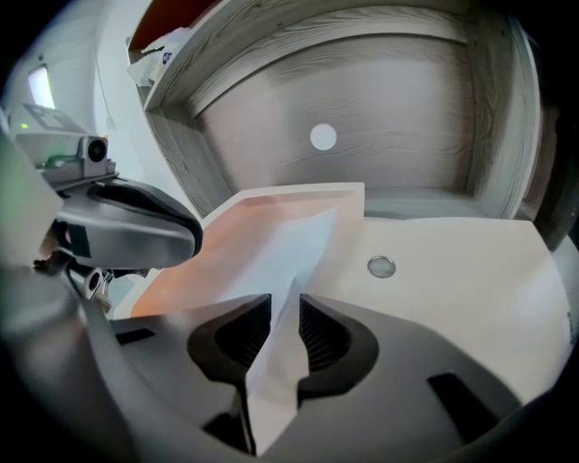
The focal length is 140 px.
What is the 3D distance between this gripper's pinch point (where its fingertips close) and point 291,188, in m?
0.148

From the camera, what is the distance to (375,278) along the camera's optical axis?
0.387 ft

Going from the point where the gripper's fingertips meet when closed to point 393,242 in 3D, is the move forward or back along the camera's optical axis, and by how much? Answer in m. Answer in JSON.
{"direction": "forward", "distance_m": 0.031}

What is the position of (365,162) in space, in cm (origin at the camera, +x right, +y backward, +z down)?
(14.8, -22.7, -12.7)

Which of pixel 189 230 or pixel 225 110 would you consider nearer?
pixel 189 230

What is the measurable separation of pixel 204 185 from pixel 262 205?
23.7 cm

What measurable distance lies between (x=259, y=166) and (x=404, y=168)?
12.64 inches

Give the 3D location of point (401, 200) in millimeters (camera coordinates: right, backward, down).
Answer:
(197, -197, -49)

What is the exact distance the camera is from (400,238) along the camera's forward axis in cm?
13.7

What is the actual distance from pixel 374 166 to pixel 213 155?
1.349ft

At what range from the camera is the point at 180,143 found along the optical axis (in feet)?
0.847

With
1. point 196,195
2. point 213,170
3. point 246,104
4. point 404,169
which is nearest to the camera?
point 404,169

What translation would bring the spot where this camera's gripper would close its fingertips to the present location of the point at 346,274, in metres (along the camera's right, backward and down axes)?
(0.068, -0.028, -0.004)

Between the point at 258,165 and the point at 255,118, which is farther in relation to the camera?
the point at 258,165

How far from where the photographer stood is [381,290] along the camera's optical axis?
10.6 cm

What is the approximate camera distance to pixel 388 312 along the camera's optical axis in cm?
10.1

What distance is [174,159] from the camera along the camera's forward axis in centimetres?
25.4

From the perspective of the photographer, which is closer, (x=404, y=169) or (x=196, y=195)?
(x=404, y=169)

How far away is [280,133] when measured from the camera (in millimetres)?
250

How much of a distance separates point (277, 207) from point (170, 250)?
16.9 centimetres

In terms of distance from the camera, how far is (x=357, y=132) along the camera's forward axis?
199 mm

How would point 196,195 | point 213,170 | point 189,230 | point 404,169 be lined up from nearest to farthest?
1. point 189,230
2. point 404,169
3. point 196,195
4. point 213,170

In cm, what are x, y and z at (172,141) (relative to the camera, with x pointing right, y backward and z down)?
(-28.4, -23.9, -21.3)

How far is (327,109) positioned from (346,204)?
179 millimetres

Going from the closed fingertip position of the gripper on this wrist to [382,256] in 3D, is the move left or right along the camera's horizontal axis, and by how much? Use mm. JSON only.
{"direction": "right", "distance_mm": 110}

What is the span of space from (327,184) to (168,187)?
15.64 inches

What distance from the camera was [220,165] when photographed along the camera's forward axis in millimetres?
359
